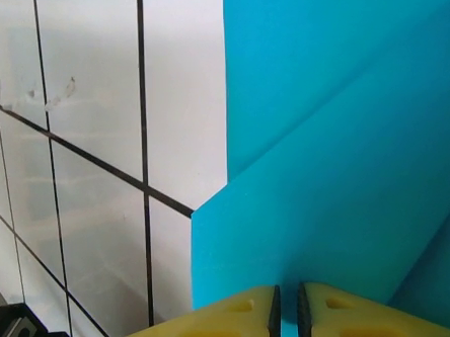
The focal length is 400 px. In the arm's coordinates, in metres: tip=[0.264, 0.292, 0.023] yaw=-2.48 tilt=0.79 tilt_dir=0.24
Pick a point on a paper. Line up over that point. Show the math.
Paper: pixel (383, 143)
Spot straight below the gripper: (290, 304)
Gap right in the picture ≈ 0.024 m
Gap up in the picture ≈ 0.039 m
Picture right, in the arm's axes = (cos(yaw), sin(yaw)) = (cos(-2.48), sin(-2.48)) = (-0.789, -0.614)
Picture up, in the arm's axes = (-sin(yaw), cos(yaw)) = (0.614, -0.789)
Move = gap right × picture right + gap up × picture up = 0.024 × (-0.789, -0.614) + 0.039 × (0.614, -0.789) = (0.005, -0.046) m
Target = tip + move = (0.264, 0.292) + (0.005, -0.046) = (0.269, 0.246) m
Distance to move = √(0.005² + (-0.046)²) = 0.046 m
Lined up to begin with (within 0.02 m)? 0.046 ≥ 0.02, so no
